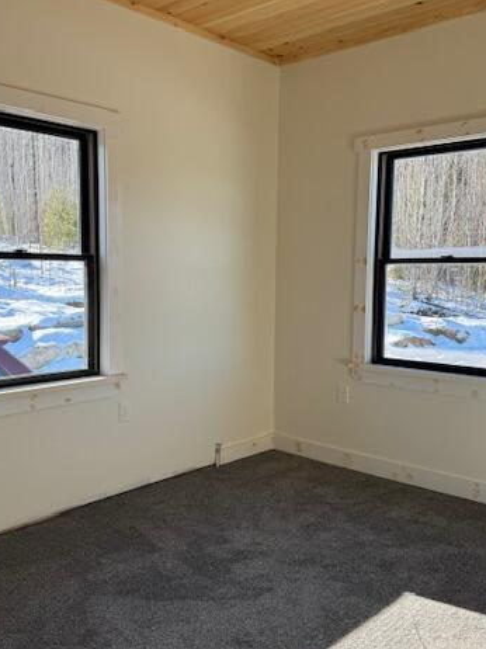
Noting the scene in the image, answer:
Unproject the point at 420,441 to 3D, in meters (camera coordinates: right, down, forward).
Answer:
(1.12, 0.74, 4.08)

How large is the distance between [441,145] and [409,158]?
8.9 inches

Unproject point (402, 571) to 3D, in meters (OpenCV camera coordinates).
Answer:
(0.72, 1.12, 2.93)

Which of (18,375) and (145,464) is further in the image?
(145,464)

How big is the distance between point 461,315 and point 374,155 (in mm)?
1176

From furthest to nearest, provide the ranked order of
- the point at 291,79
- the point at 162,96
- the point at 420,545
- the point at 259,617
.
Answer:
1. the point at 291,79
2. the point at 162,96
3. the point at 420,545
4. the point at 259,617

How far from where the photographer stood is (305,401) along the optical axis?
4.66m

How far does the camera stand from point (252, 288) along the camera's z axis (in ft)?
15.0

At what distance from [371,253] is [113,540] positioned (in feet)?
7.94

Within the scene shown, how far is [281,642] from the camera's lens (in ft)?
7.64

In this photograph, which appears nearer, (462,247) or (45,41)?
(45,41)

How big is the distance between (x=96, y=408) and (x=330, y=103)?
8.46 ft

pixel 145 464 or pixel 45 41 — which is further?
pixel 145 464

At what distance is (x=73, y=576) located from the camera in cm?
276

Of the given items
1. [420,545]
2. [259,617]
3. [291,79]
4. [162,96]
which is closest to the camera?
[259,617]

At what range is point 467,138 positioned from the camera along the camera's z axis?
3.80m

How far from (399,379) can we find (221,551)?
1.71 metres

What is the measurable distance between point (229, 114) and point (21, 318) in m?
2.01

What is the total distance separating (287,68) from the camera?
460cm

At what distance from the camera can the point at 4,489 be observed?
3.20m

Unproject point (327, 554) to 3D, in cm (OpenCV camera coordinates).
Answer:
(41, 110, 308)

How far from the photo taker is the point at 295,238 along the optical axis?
15.2 ft

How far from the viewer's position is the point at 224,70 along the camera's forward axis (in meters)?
4.23
